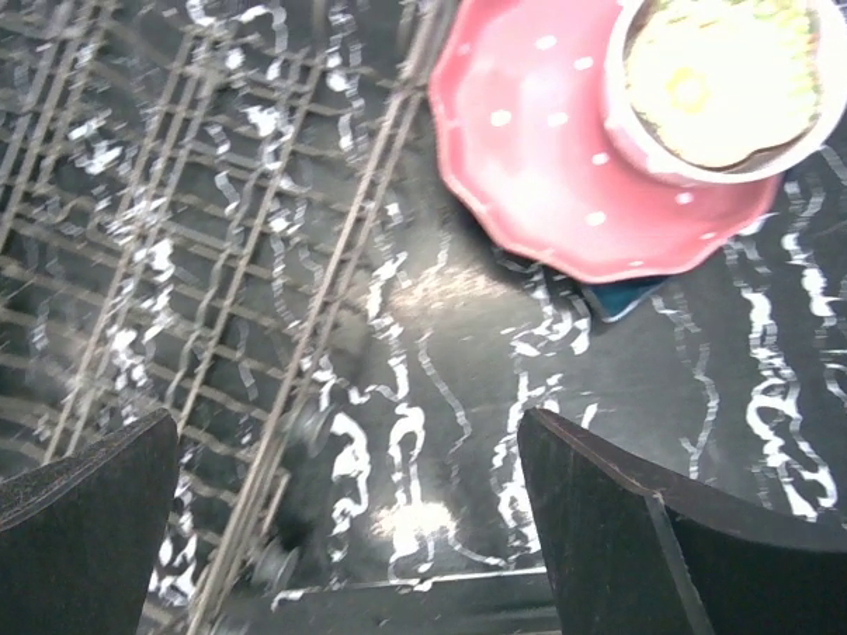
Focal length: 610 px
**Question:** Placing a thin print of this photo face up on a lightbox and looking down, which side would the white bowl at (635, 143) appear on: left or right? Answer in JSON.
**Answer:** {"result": "right"}

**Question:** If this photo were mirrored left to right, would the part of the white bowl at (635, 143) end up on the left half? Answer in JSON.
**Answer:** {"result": "yes"}

